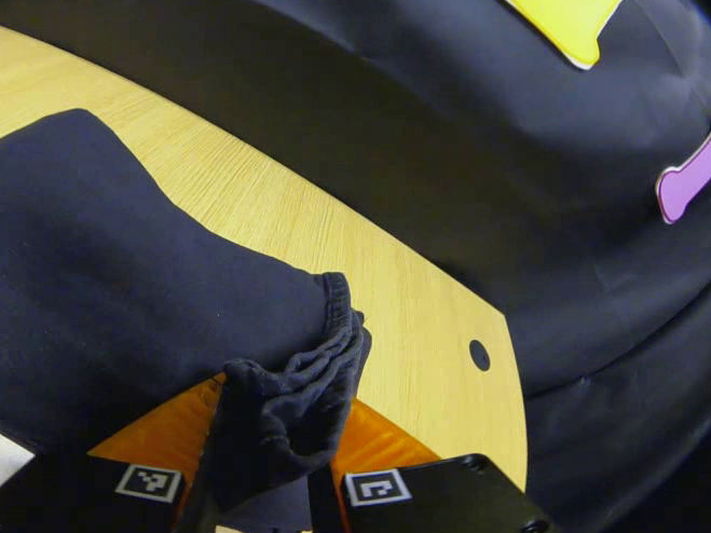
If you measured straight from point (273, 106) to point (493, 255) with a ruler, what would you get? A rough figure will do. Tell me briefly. Roughly 37 centimetres.
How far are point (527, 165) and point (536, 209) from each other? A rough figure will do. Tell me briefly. Best guess: 8 centimetres.
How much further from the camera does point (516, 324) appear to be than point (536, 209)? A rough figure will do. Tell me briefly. I'd say 15 centimetres.
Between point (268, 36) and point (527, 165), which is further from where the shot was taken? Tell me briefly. Point (527, 165), by depth.
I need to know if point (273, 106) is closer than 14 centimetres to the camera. no
